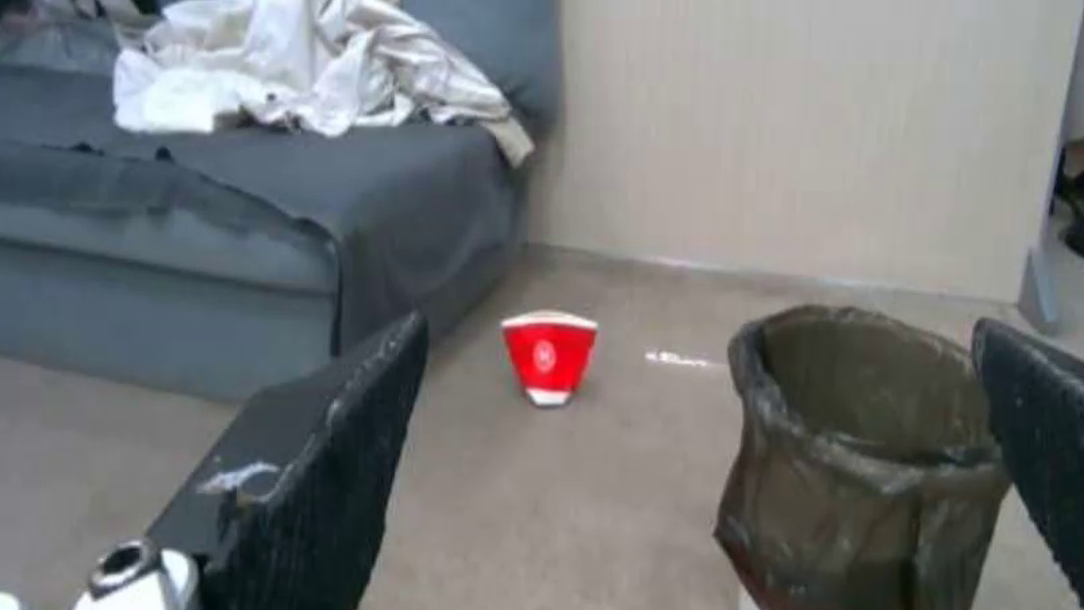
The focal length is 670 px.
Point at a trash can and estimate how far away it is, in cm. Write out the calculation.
Location: (854, 524)
Opposite edges: (716, 520), (991, 542)
Apparent span = sqrt((991 - 716)**2 + (542 - 520)**2) = 276 px
Physical span ~ 23.1 cm
Distance from the camera = focal length * physical span / apparent span = 670 * 23.1 / 276 = 56.1 cm
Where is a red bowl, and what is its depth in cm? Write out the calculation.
Location: (550, 355)
Opposite edges: (512, 368), (595, 344)
Apparent span = sqrt((595 - 512)**2 + (368 - 344)**2) = 86 px
Physical span ~ 13.1 cm
Distance from the camera = focal length * physical span / apparent span = 670 * 13.1 / 86 = 102.1 cm
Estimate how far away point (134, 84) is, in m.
1.115
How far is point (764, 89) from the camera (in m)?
1.447
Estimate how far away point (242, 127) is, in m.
1.075
